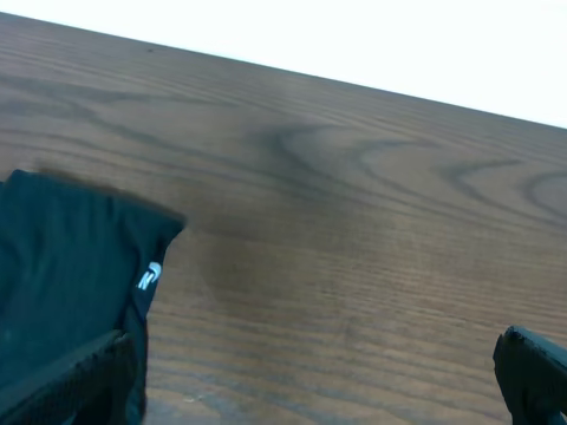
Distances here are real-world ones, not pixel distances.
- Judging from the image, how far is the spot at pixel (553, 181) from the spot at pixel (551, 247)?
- 0.089 m
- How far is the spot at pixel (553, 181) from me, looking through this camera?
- 0.419 m
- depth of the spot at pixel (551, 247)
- 0.382 m
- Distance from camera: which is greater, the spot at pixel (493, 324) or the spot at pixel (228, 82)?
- The spot at pixel (228, 82)
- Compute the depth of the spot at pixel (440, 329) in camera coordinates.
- 0.332 m
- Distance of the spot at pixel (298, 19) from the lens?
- 0.377 m
